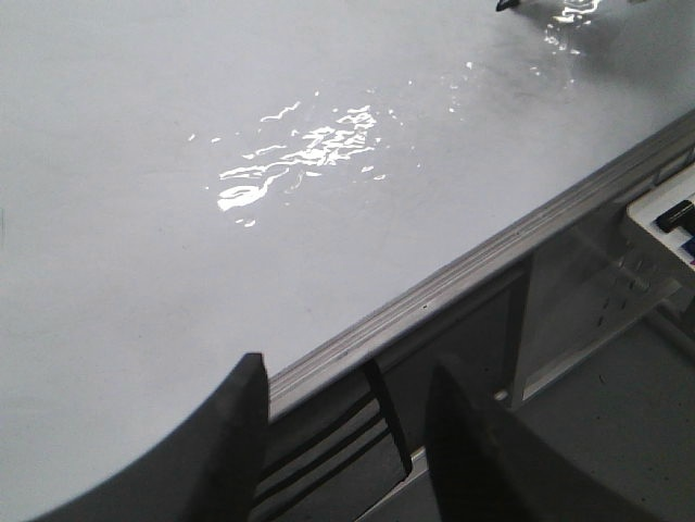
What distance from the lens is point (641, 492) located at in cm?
94.2

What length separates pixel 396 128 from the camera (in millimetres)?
278

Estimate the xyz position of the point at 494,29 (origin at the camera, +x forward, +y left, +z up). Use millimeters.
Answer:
(288, -78, 112)

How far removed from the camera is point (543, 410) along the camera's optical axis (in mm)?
1058

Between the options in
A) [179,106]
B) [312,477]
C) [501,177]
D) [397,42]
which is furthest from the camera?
[312,477]

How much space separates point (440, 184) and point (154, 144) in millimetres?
145

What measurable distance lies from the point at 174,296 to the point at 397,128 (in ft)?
0.457

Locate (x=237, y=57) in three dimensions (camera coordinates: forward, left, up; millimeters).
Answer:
(251, 52, 85)

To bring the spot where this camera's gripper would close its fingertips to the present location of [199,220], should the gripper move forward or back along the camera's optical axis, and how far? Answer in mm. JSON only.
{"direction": "forward", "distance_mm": 137}

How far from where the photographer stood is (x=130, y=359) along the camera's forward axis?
0.251m

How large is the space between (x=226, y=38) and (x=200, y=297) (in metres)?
0.122

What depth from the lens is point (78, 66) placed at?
232 mm

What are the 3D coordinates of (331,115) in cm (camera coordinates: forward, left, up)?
(26.8, 0.8, 6.2)

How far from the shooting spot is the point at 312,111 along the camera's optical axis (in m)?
0.265

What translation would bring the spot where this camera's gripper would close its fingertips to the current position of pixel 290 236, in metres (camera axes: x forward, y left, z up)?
(0.152, 0.029, 0.034)

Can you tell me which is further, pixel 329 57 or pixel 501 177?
pixel 501 177

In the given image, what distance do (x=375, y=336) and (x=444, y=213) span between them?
7.6 cm

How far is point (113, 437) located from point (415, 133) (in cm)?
20.9

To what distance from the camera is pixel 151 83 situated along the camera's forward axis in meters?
0.241

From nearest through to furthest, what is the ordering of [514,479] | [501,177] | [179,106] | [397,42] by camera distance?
[514,479]
[179,106]
[397,42]
[501,177]

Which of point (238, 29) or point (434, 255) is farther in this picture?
point (434, 255)

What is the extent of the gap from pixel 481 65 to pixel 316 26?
0.300ft

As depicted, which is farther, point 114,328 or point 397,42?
point 397,42

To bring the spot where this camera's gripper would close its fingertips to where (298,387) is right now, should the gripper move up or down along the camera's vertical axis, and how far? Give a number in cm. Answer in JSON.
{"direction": "down", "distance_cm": 4.3}

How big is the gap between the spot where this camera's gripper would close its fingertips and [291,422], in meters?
0.277

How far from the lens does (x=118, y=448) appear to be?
25.4 cm

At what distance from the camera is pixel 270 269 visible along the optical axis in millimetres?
266
